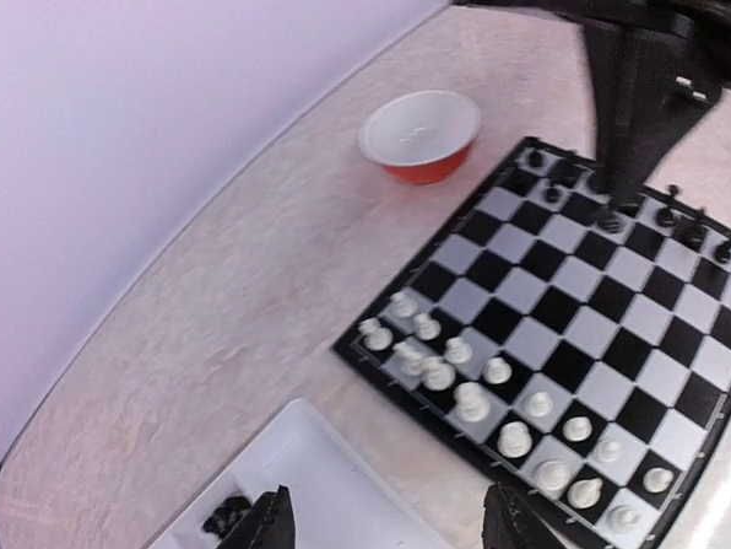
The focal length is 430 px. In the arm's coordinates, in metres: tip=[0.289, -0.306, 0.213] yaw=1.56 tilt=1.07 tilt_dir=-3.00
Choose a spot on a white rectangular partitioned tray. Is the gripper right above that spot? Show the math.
White rectangular partitioned tray: pixel (359, 539)
Spot straight below the gripper: (468, 533)
Error right in the image ≈ -0.076 m
Error up in the image ≈ -0.001 m
Image right, in the arm's axes = (cos(yaw), sin(yaw)) = (cos(1.56), sin(1.56)) = (0.011, 1.000)
Image up, in the arm's axes = (-sin(yaw), cos(yaw)) = (-1.000, 0.011)
Move = error right * image right + error up * image up = -0.076 * (0.011, 1.000) + (-0.001) * (-1.000, 0.011) = (0.000, -0.076) m
Goal = tip + move = (0.289, -0.306) + (0.000, -0.076) = (0.289, -0.382) m
Length of the move = sqrt(0.000^2 + (-0.076)^2) = 0.076 m
Lined up (within 0.02 m)? 0.076 >= 0.02, so no
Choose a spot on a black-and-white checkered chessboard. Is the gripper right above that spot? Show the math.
Black-and-white checkered chessboard: pixel (627, 324)
Spot straight below the gripper: (468, 533)
Error right in the image ≈ 0.133 m
Error up in the image ≈ 0.124 m
Image right, in the arm's axes = (cos(yaw), sin(yaw)) = (cos(1.56), sin(1.56)) = (0.011, 1.000)
Image up, in the arm's axes = (-sin(yaw), cos(yaw)) = (-1.000, 0.011)
Move = error right * image right + error up * image up = 0.133 * (0.011, 1.000) + 0.124 * (-1.000, 0.011) = (-0.123, 0.134) m
Goal = tip + move = (0.289, -0.306) + (-0.123, 0.134) = (0.166, -0.172) m
Length of the move = sqrt((-0.123)^2 + 0.134^2) = 0.182 m
Lined up (within 0.02 m)? 0.182 >= 0.02, so no
